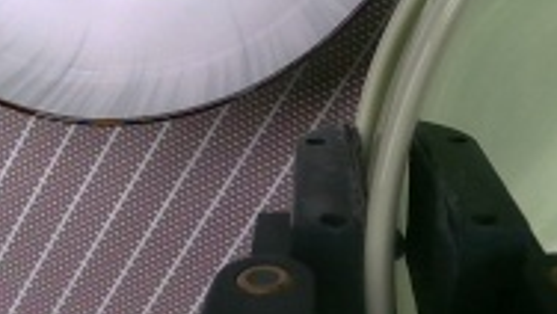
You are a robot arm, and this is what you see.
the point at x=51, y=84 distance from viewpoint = 18.0 cm
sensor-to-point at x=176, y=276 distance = 20.9 cm
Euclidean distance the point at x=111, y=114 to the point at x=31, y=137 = 5.4 cm
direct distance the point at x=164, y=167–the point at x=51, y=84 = 4.2 cm
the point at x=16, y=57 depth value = 18.5 cm
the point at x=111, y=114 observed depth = 17.0 cm
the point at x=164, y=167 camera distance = 20.3 cm
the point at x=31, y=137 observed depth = 21.1 cm
